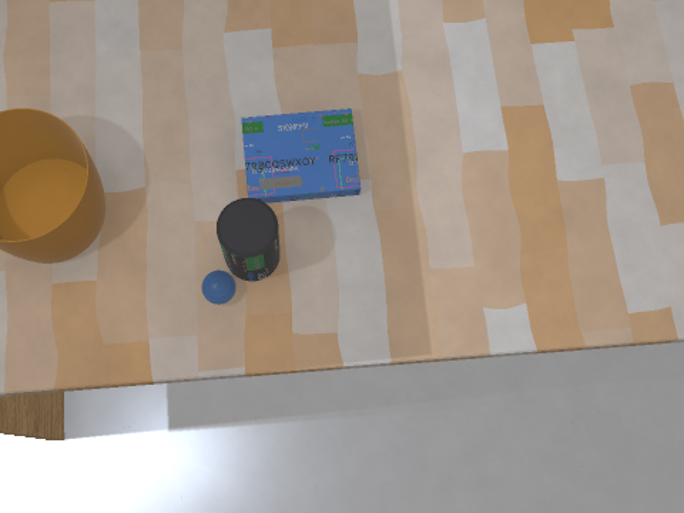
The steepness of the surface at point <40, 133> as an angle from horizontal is 87 deg.
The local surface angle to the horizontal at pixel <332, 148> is 0 deg.
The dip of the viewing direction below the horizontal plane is 75 deg.
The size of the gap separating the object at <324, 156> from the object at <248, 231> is 1.2 inches.
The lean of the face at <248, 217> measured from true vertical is 90 deg.
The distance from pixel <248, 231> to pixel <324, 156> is 7.0 inches.
